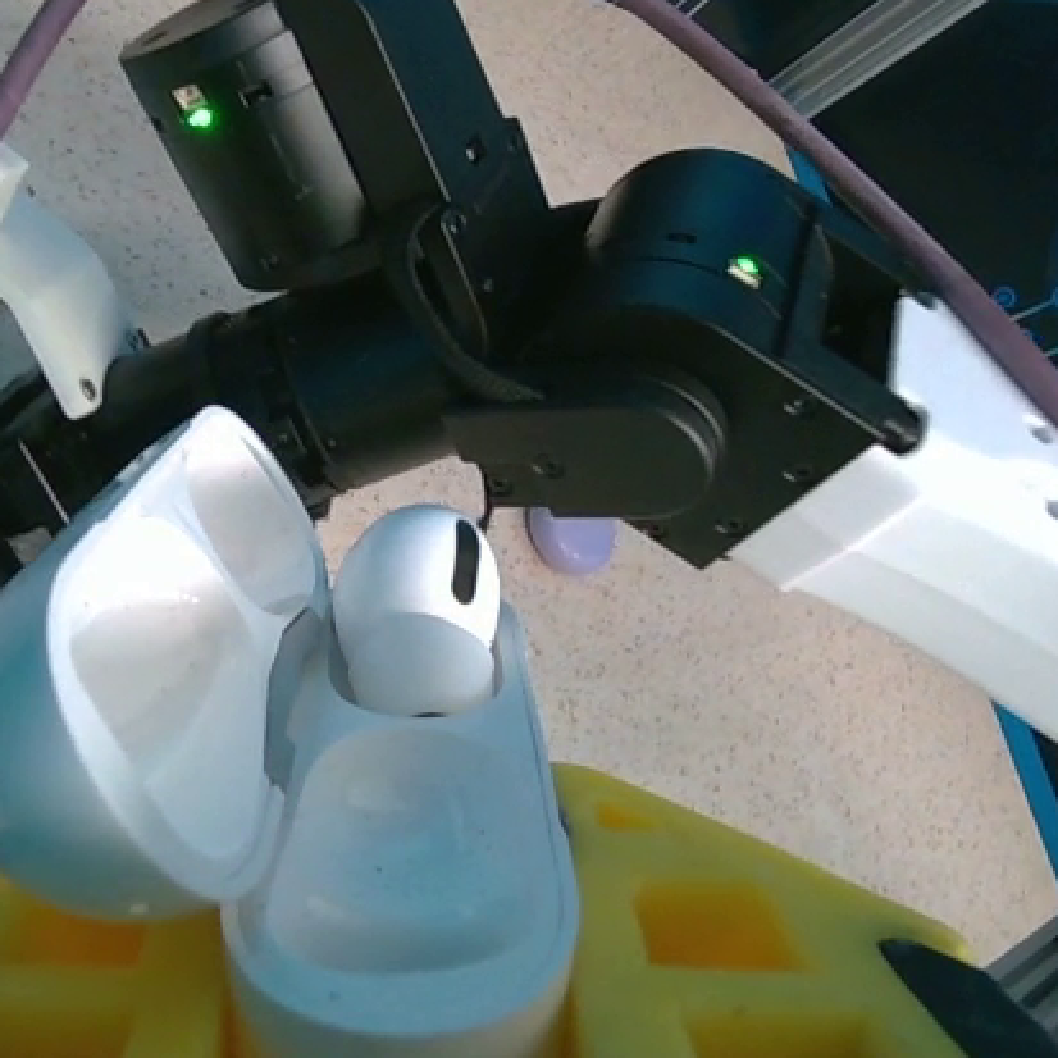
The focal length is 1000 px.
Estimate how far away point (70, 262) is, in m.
0.26
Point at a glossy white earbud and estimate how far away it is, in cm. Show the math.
Pixel: (416, 593)
Endpoints: (334, 610), (498, 610)
Apparent size = 498 − 334 = 164 px
True size ≈ 1.4 cm
Distance from the camera = focal length × true size ÷ apparent size = 1000 × 1.4 ÷ 164 = 8.5 cm
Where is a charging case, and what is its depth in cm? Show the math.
Pixel: (160, 741)
Endpoints: (26, 569), (568, 974)
Apparent size = √((568 − 26)² + (974 − 569)²) = 677 px
True size ≈ 3.9 cm
Distance from the camera = focal length × true size ÷ apparent size = 1000 × 3.9 ÷ 677 = 5.8 cm
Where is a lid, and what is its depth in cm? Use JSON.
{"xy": [108, 700], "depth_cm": 5.7}
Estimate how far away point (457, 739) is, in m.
0.07
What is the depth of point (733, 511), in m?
0.21
